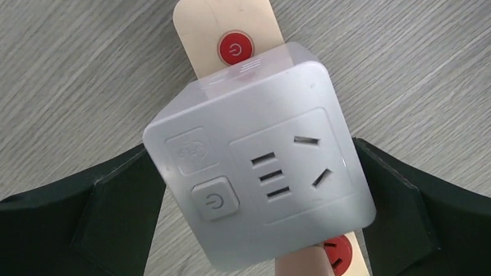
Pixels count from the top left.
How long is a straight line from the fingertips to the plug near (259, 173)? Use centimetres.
roughly 5.2 cm

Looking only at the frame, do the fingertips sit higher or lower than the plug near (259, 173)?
In the frame, the fingertips appear higher than the plug near (259, 173).

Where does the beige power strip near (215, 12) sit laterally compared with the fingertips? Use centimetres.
For the beige power strip near (215, 12): 1.9 cm left.

